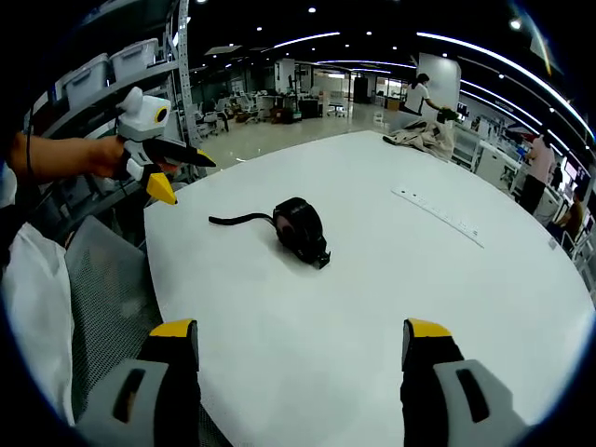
Q1. Any idea how far the tape measure located at <300, 229> is from the spot at <355, 175>?
A1. ~34.7 centimeters

Q2. Range to the tape measure located at <300, 229>?
A2. Estimated at 28.1 centimeters.

Q3. Is the spot at <325, 306> less than 10 centimeters from the camera? Reply YES or NO.
A3. NO

